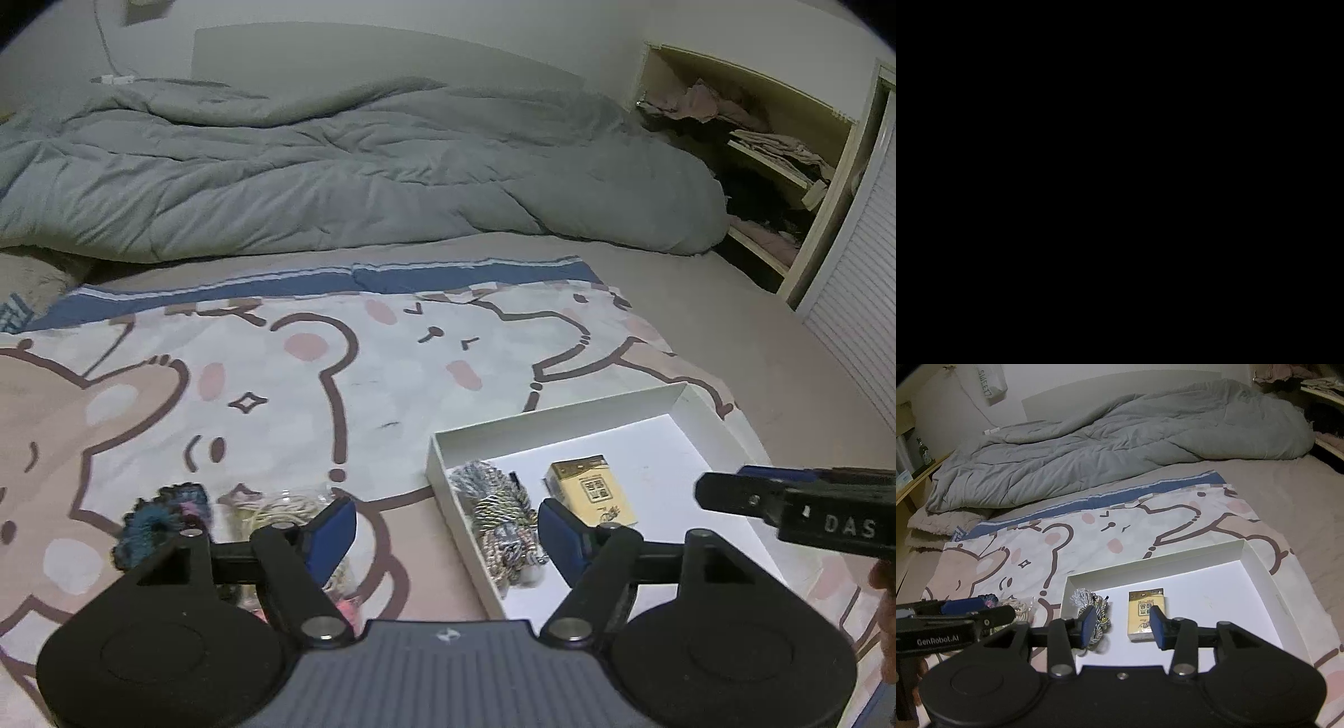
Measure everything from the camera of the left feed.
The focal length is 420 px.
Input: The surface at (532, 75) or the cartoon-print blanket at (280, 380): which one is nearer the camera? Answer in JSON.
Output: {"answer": "cartoon-print blanket at (280, 380)"}
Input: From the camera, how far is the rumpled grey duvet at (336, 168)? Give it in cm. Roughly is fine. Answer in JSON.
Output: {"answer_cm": 61}
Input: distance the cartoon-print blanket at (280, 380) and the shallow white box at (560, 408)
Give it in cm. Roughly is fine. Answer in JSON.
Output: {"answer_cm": 26}
